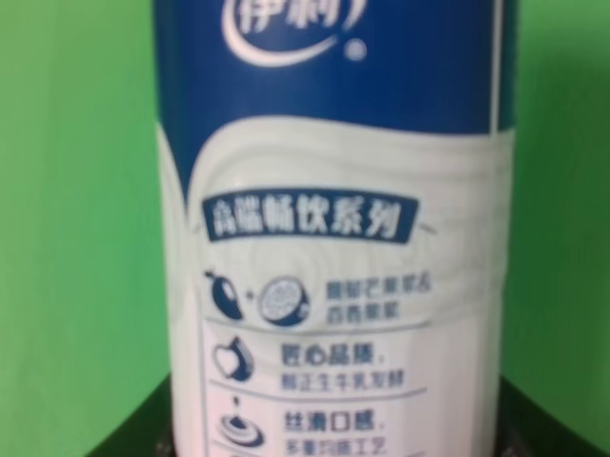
Give the depth of pixel (590, 365) relative to the camera. Use millimeters.
It's roughly 178 millimeters from the lens.
Give the depth of pixel (571, 63) relative to the camera. Use millimeters.
It's roughly 170 millimeters from the lens.
Give the depth of pixel (132, 135) relative to the camera. Use millimeters.
It's roughly 186 millimeters from the lens.
Give the depth of pixel (32, 387) relative to the camera. Use millimeters.
It's roughly 198 millimeters from the lens.
Give the depth of pixel (593, 278) relative to the camera. Use millimeters.
It's roughly 175 millimeters from the lens.
Give the depth of pixel (580, 349) relative to the camera. Use millimeters.
It's roughly 178 millimeters from the lens.
Estimate how far from the lens pixel (562, 266) is. Use millimeters.
Looks like 176 millimeters.
how far is pixel (562, 266) from pixel (580, 349) in real life
Use millimeters.
Roughly 26 millimeters.
